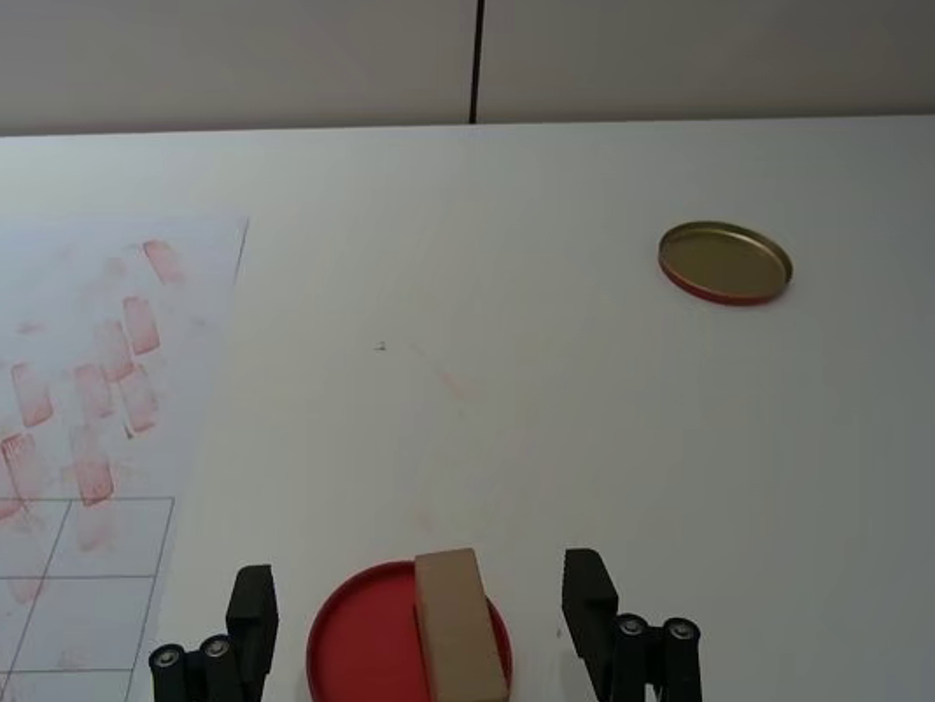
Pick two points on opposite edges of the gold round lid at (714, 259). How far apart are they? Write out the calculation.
True size ≈ 6.5 cm
Edge pixels: (661, 242), (789, 285)
Size in the image = √((789 − 661)² + (285 − 242)²) = 135 px
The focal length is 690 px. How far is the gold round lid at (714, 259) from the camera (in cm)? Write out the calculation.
Depth = focal length × true size ÷ size in the image = 690 × 6.5 ÷ 135 = 33.2 cm
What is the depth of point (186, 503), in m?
0.27
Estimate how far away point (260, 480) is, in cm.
27.3
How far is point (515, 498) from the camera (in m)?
0.27
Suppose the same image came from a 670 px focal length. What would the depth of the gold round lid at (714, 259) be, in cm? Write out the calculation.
Depth = focal length × true size ÷ size in the image = 670 × 6.5 ÷ 135 = 32.3 cm
